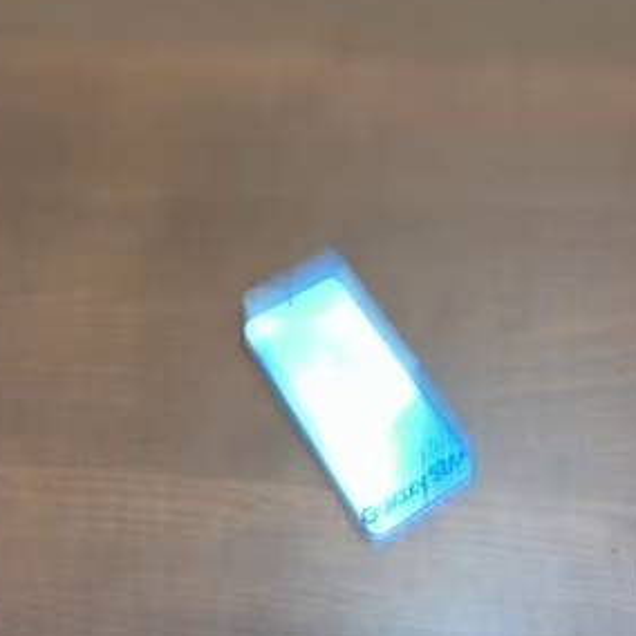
What does the phone at [357, 390] measure across? 8.5 centimeters
Need the phone at [357, 390]'s length. 17.5 centimeters
Work out how far the phone at [357, 390] is from the camera's viewpoint. 44.4 centimeters
